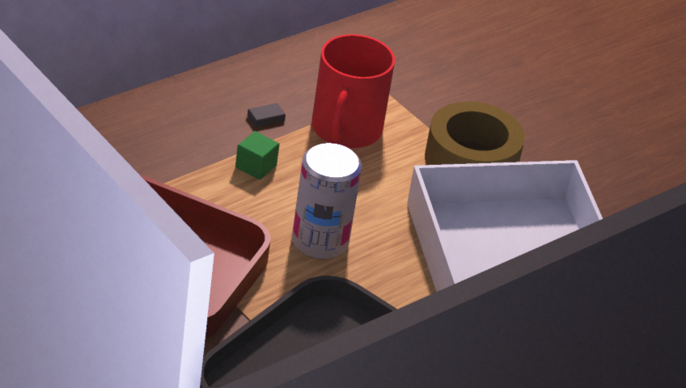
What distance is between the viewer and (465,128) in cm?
243.1

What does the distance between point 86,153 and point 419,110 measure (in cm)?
104.0

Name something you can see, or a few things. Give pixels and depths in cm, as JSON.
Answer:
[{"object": "mug", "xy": [353, 90], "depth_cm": 235.2}, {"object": "block", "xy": [266, 115], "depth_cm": 242.0}]

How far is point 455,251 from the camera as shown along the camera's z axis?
228.1 centimetres

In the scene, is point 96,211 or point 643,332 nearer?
point 96,211

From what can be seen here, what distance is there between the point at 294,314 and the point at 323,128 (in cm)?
31.8

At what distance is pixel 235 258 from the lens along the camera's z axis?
2.227m

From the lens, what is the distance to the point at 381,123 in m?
2.412

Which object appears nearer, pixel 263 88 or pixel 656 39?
pixel 263 88

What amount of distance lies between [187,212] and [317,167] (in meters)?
0.180

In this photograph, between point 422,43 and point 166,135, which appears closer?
point 166,135

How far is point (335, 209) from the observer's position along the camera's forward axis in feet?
7.204

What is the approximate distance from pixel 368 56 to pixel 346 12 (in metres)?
0.521

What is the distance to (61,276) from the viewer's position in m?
1.599

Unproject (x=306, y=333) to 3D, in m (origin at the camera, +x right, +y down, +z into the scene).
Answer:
(-0.040, 0.151, 2.148)

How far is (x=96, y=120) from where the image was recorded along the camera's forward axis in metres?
2.391

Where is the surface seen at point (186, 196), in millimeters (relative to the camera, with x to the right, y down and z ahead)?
(-178, 3, 2252)

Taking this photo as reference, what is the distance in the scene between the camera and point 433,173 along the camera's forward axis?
2.312 metres
